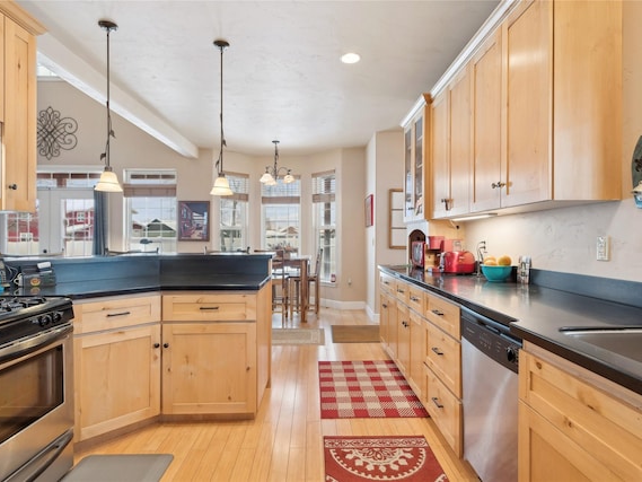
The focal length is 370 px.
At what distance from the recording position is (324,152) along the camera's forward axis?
262 inches

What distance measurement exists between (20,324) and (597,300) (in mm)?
2550

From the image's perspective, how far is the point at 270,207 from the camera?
23.3ft

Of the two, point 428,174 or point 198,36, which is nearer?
point 198,36

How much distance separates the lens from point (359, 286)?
6.23 metres

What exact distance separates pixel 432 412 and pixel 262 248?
206 inches

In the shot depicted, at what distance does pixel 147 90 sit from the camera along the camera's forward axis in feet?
12.8

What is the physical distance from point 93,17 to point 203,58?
0.83 m

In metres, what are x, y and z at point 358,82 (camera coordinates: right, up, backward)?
(0.37, 1.58, -3.69)

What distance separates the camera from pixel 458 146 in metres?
2.74

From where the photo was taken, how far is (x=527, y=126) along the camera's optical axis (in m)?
1.88

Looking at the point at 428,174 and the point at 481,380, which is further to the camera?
the point at 428,174

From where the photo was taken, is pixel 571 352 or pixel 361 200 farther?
pixel 361 200

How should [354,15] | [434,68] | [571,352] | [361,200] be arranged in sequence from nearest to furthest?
[571,352] → [354,15] → [434,68] → [361,200]

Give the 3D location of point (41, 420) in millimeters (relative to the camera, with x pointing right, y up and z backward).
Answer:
(-1264, -810, -1649)

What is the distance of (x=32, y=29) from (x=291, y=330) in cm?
381

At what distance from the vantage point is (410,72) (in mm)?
3447

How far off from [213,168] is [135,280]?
4.19 meters

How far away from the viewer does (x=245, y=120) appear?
4.90 m

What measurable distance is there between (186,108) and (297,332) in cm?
307

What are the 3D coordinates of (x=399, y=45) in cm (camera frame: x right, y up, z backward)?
(63, 156, -295)

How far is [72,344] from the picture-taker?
1.90m

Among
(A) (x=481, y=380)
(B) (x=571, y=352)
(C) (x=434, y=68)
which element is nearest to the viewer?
(B) (x=571, y=352)
